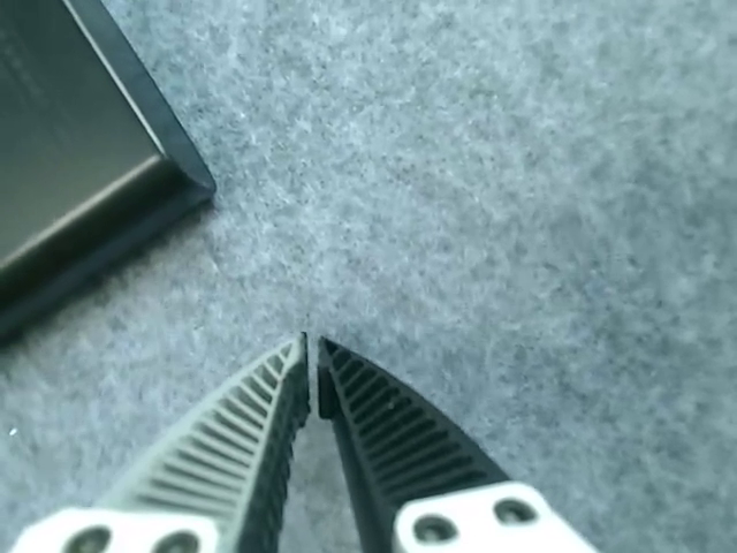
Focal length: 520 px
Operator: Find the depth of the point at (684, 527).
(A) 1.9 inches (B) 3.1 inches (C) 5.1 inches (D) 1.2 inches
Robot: C
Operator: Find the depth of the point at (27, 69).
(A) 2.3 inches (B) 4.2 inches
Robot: B
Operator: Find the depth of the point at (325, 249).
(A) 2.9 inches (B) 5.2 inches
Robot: B
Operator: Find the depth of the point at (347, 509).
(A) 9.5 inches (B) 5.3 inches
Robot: B
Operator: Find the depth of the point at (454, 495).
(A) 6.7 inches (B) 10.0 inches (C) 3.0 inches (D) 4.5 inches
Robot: C
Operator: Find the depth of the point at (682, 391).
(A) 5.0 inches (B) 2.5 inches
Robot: A
